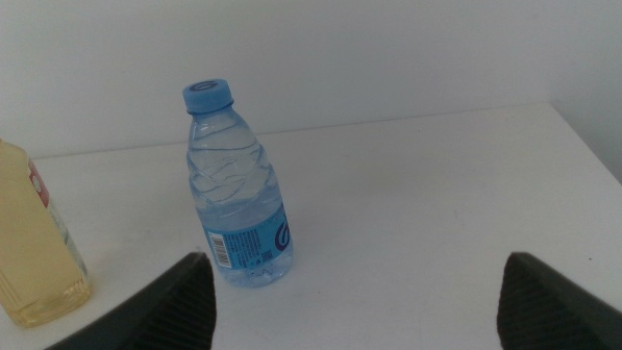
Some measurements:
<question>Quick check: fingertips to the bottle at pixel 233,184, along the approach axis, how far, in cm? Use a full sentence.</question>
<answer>For the fingertips to be even with the bottle at pixel 233,184, the arm must advance 21.3 cm.</answer>
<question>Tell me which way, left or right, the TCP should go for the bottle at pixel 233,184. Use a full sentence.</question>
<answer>From the hand's current position, the bottle at pixel 233,184 is to the left.</answer>
